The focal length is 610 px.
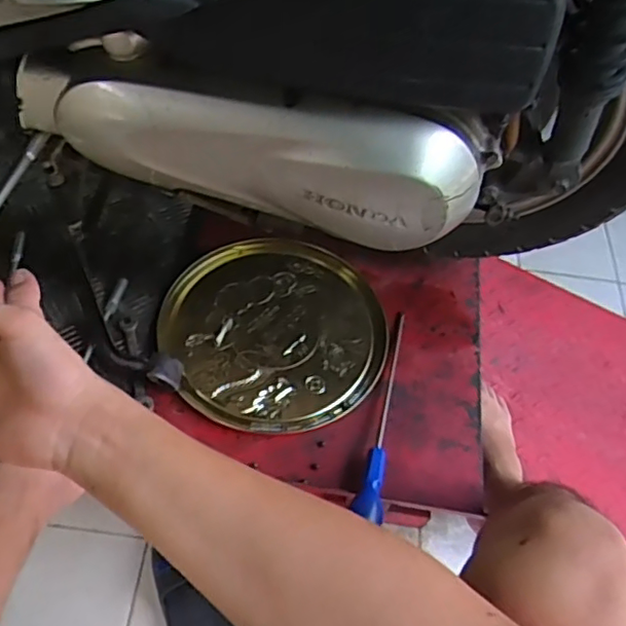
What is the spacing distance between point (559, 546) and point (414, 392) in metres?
0.370

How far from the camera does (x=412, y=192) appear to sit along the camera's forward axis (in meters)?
0.477

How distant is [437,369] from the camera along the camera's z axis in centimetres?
72.5

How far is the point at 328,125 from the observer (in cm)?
46.0

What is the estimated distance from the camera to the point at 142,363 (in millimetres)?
658

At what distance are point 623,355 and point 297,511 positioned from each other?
93.0 cm

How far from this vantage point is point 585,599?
32.7 centimetres

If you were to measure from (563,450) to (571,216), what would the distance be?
409 mm

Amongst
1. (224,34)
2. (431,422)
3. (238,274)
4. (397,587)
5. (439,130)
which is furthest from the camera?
(238,274)

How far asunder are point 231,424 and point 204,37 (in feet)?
1.301

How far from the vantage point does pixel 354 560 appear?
30.9 cm

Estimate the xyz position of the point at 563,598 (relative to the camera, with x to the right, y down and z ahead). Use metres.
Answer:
(0.134, 0.152, 0.328)

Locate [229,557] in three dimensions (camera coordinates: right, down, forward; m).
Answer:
(-0.043, 0.128, 0.321)

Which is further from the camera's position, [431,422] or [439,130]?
[431,422]

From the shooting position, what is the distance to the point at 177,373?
0.657 meters

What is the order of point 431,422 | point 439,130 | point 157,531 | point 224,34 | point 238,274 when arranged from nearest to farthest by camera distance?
point 157,531 → point 224,34 → point 439,130 → point 431,422 → point 238,274

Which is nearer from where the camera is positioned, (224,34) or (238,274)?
(224,34)

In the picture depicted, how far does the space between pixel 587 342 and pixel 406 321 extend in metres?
0.472

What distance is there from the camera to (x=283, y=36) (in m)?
0.386

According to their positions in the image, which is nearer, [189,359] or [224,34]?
[224,34]

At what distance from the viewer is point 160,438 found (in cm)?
35.2

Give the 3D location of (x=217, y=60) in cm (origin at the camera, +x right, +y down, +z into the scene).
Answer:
(-6.5, -17.2, 41.7)

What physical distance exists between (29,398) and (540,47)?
378 mm
